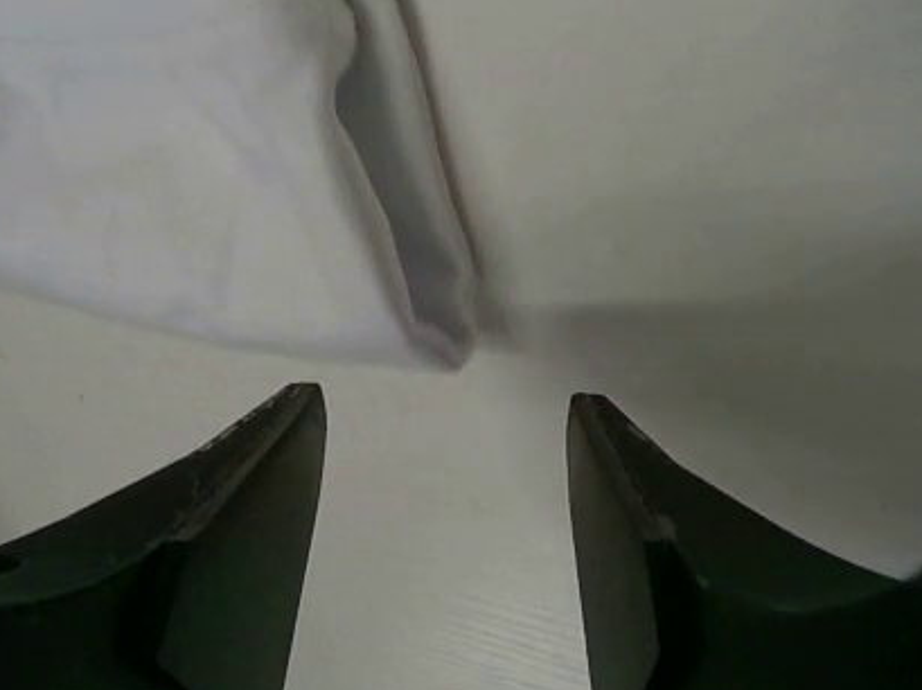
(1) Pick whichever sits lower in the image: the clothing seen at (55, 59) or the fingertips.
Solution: In the image, the fingertips appear lower than the clothing seen at (55, 59).
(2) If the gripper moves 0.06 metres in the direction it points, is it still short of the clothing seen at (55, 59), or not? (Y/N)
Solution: Y.
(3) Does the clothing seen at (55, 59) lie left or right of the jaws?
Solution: Left, no doubt.
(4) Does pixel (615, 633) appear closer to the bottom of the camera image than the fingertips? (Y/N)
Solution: Y.
